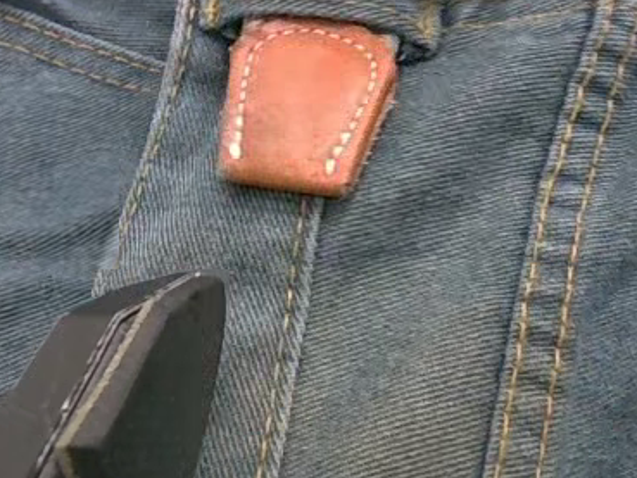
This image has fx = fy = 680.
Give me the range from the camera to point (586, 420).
10.3 centimeters

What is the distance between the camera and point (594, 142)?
12.3 centimeters

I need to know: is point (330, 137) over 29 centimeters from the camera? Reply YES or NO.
NO

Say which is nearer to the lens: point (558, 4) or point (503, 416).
point (503, 416)

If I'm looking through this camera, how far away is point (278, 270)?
12.2 centimeters

